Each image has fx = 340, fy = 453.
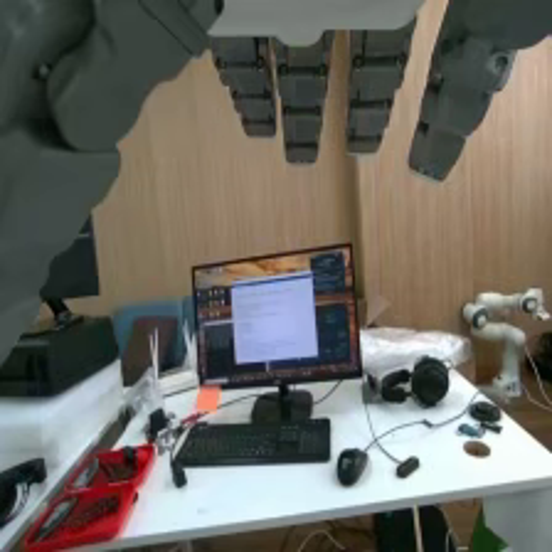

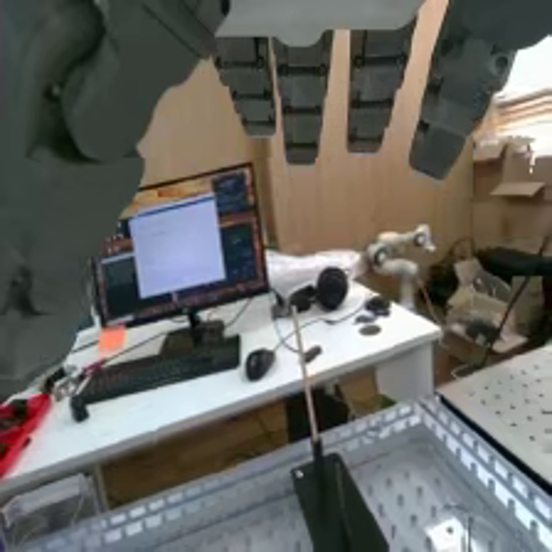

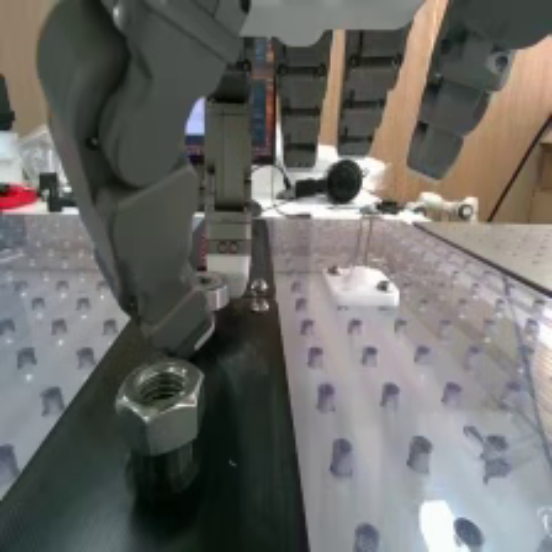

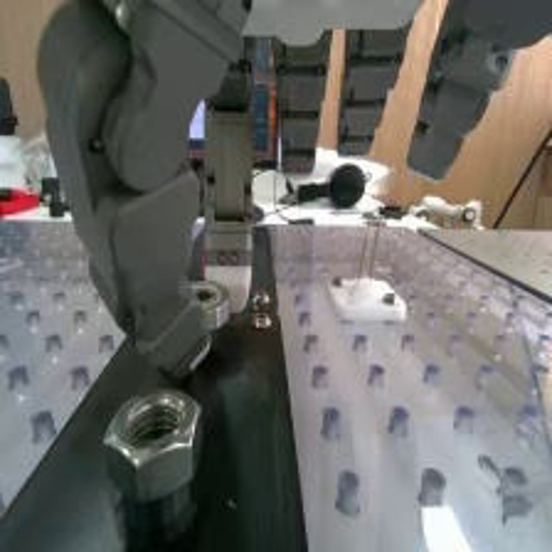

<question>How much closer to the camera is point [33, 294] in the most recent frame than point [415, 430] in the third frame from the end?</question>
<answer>261 mm.</answer>
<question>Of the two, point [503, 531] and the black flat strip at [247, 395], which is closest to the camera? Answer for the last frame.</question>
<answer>Point [503, 531].</answer>
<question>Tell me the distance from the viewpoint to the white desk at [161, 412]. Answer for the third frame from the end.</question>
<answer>767 mm.</answer>
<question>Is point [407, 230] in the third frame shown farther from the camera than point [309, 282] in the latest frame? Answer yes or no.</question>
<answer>Yes.</answer>
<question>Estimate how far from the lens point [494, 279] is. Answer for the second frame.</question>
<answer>2335 mm.</answer>
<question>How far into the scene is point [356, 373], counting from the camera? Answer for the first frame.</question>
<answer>1050 mm.</answer>
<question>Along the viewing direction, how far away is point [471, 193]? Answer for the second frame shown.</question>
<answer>3100 mm.</answer>
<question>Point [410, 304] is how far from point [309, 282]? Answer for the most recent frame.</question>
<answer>67 mm.</answer>
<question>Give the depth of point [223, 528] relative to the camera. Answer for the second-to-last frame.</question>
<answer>70 mm.</answer>
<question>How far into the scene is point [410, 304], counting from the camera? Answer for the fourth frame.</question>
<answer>208 mm.</answer>
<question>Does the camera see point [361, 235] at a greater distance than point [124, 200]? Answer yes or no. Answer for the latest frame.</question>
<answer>Yes.</answer>
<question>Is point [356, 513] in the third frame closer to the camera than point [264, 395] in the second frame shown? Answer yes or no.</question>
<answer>Yes.</answer>
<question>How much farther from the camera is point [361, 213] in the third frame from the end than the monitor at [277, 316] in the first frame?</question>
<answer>1670 mm.</answer>
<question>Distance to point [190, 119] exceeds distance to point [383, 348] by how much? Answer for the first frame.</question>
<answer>1473 mm.</answer>
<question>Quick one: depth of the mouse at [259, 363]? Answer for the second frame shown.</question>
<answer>824 mm.</answer>
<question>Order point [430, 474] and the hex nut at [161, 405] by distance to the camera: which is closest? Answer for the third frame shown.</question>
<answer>The hex nut at [161, 405].</answer>
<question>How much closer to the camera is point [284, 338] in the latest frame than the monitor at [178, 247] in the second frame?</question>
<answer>897 mm.</answer>
